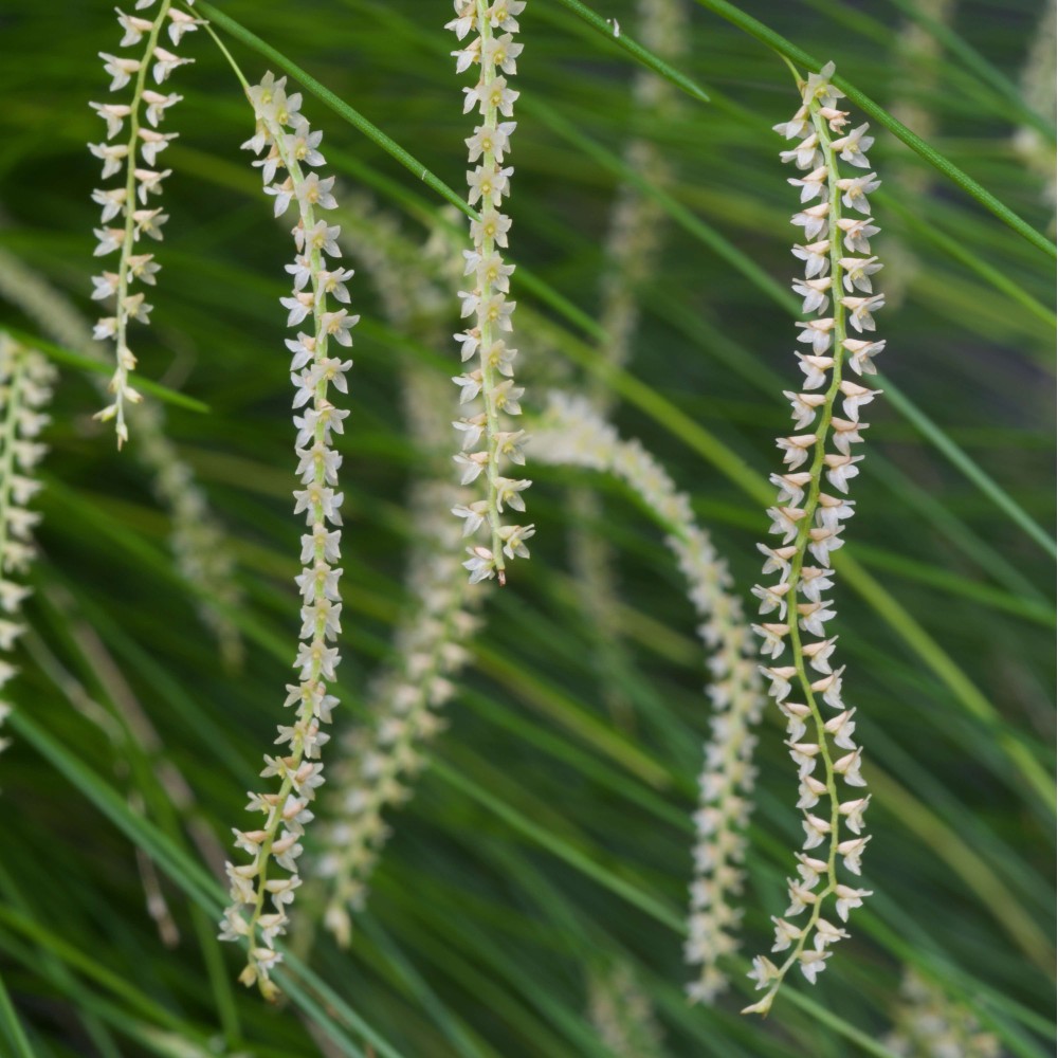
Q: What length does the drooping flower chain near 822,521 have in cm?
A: approx. 13.3 cm
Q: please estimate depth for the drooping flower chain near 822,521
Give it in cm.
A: approx. 28.6 cm
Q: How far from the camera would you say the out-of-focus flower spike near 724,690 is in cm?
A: approx. 37.0 cm
